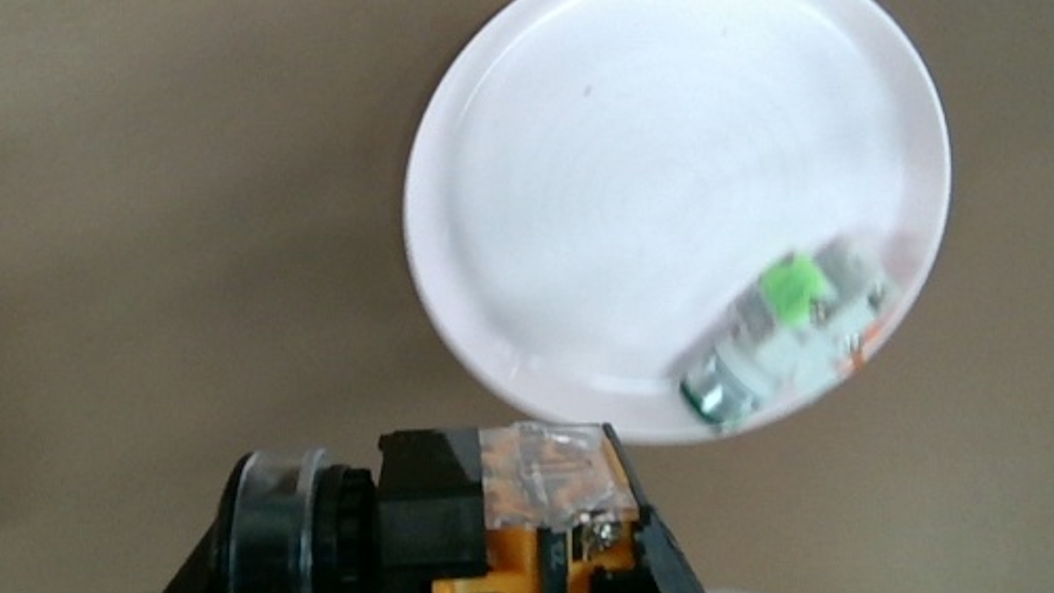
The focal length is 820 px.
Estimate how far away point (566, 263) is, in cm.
31.0
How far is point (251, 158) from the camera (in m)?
0.30
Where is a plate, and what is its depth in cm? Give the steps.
Pixel: (688, 110)
Edges: (407, 191), (947, 191)
Apparent size = 947 - 407 = 540 px
Physical size ≈ 18.9 cm
Distance = focal length × physical size / apparent size = 820 × 18.9 / 540 = 28.7 cm
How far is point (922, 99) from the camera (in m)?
0.27
